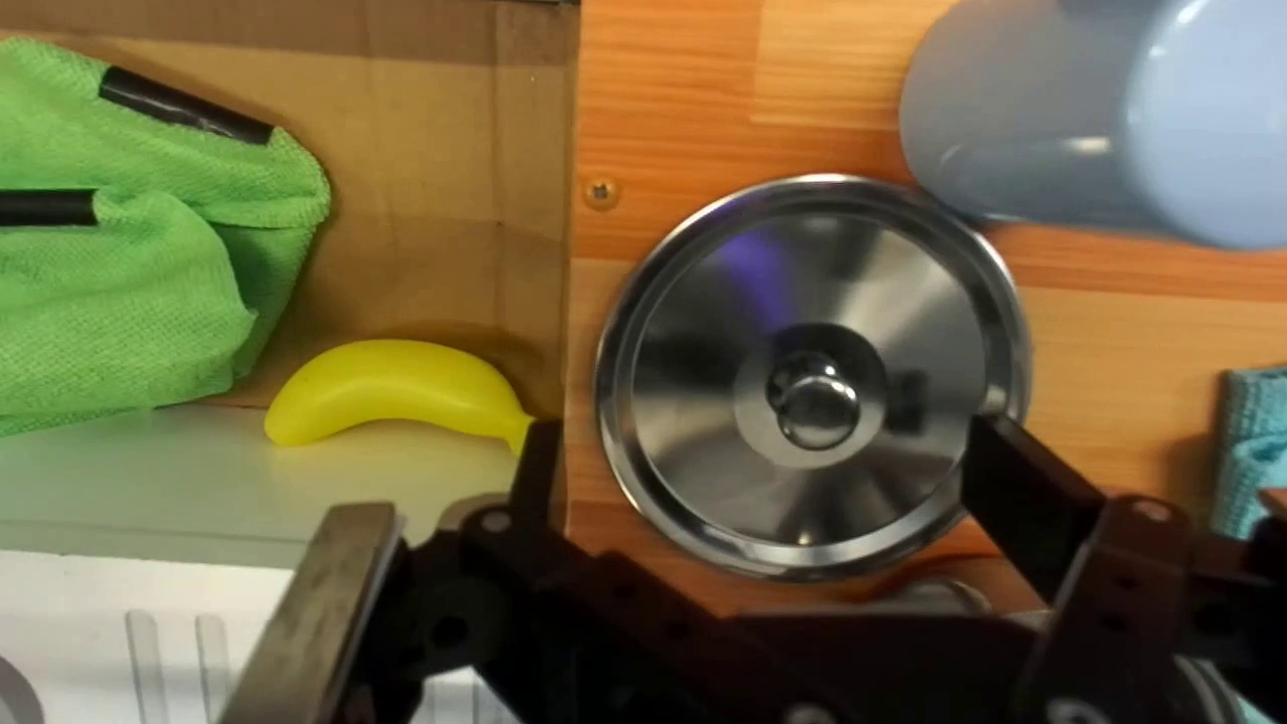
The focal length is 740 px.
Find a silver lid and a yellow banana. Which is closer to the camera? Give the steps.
Silver lid: at (724, 433), depth ~ 17.6 cm
Yellow banana: at (398, 386), depth ~ 26.3 cm
Comparison: 17.6 < 26.3
Closer to the camera: silver lid
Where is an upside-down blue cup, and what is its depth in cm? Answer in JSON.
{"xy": [1035, 119], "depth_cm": 10.7}
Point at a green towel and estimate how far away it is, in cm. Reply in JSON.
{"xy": [131, 281], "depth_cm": 23.0}
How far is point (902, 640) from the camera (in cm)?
8.5
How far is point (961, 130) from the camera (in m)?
0.130
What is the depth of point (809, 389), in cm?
17.2
